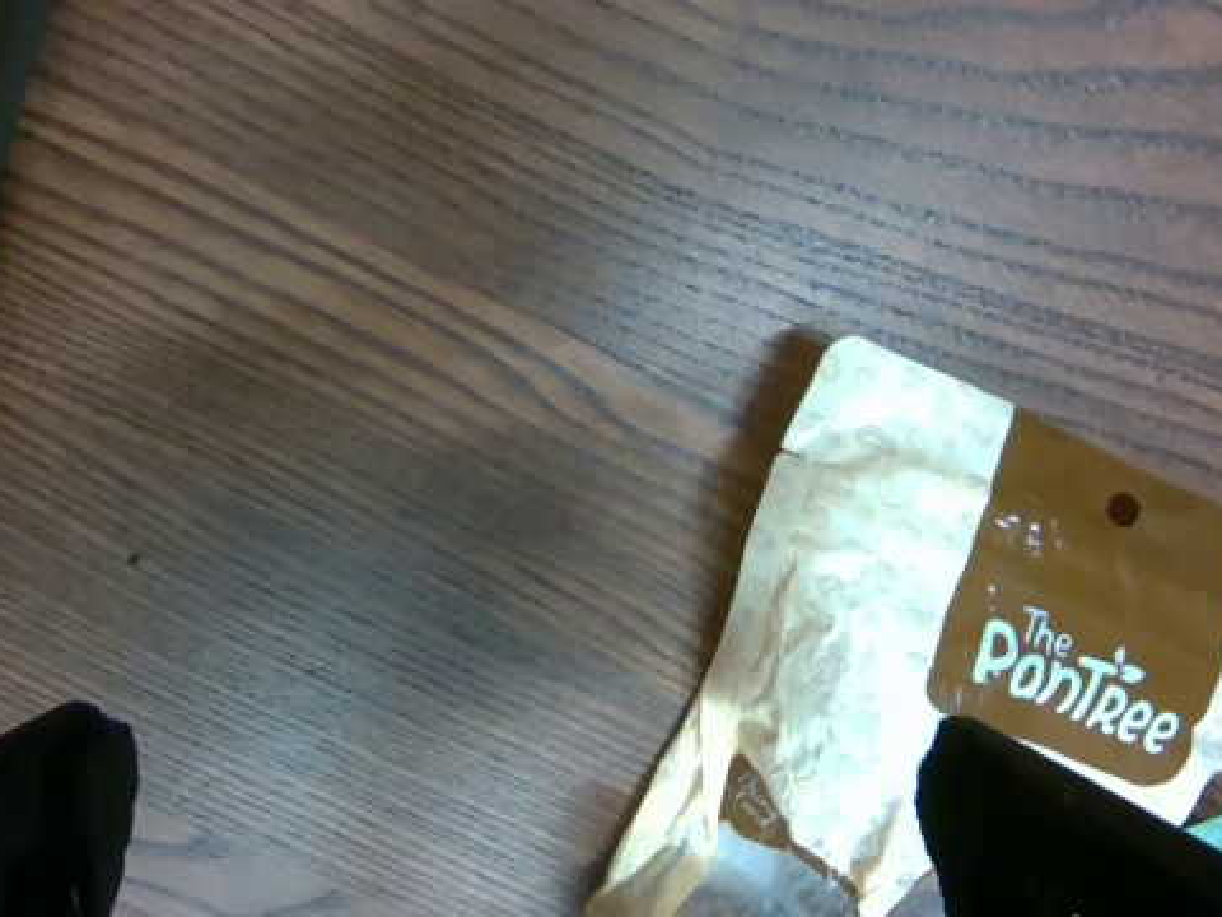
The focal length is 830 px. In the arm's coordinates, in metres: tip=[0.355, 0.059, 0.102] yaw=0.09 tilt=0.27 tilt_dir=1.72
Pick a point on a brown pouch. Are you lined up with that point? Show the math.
Brown pouch: pixel (991, 582)
Spot straight below the gripper: (521, 515)
Offset right in the picture ~ 0.100 m
Offset up in the picture ~ -0.005 m
Picture right, in the arm's axes = (cos(yaw), sin(yaw)) = (cos(0.09), sin(0.09)) = (0.996, 0.090)
Picture up, in the arm's axes = (-sin(yaw), cos(yaw)) = (-0.090, 0.996)
Move = offset right * picture right + offset up * picture up = 0.100 * (0.996, 0.090) + (-0.005) * (-0.090, 0.996) = (0.100, 0.004) m
Target = tip + move = (0.355, 0.059) + (0.100, 0.004) = (0.455, 0.063) m
Distance to move = sqrt(0.100**2 + 0.004**2) = 0.100 m
Lined up (within 0.02 m)? 0.100 >= 0.02, so no
